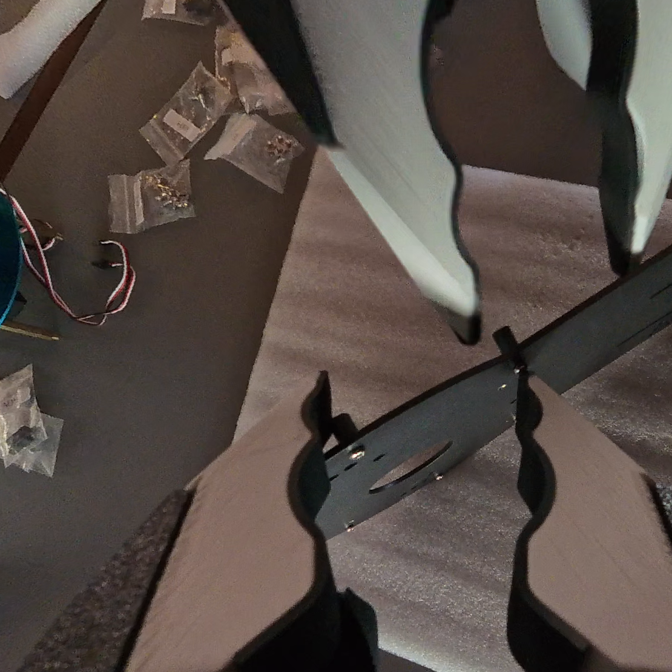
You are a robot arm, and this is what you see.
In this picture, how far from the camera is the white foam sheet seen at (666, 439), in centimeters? 21.7 cm
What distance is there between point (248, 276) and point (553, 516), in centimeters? 28.7 cm
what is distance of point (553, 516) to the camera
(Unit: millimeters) 75 mm
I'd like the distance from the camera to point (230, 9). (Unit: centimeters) 9.6 cm
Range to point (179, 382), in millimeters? 343 mm
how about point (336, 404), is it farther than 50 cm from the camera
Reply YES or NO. NO
